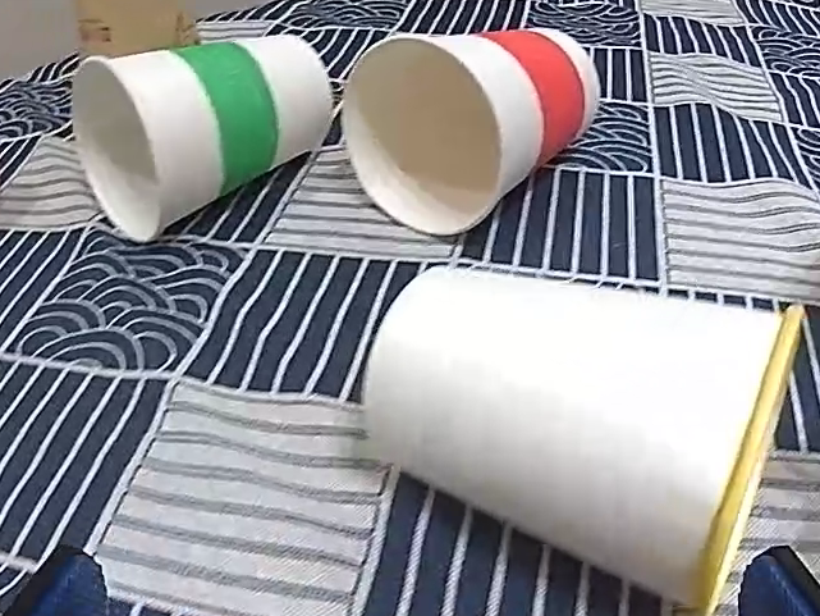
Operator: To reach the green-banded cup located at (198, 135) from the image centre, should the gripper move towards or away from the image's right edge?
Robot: away from
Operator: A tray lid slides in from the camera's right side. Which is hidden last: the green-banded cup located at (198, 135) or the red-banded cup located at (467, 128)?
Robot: the green-banded cup
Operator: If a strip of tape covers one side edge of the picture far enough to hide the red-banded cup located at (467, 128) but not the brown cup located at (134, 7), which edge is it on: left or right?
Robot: right
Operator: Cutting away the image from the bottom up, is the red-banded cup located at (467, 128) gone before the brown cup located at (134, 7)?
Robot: yes
